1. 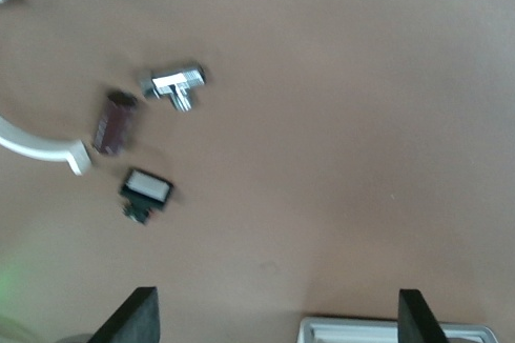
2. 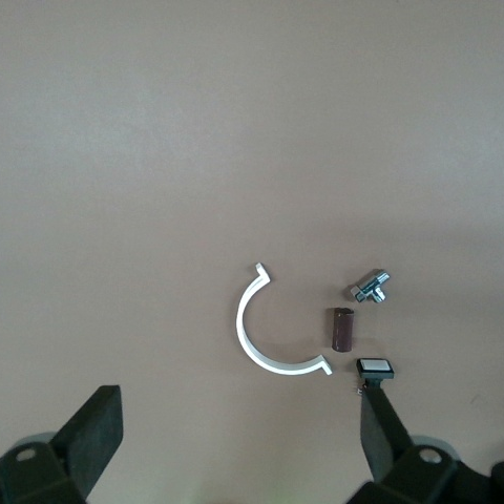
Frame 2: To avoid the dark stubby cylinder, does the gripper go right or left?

left

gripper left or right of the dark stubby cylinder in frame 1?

right

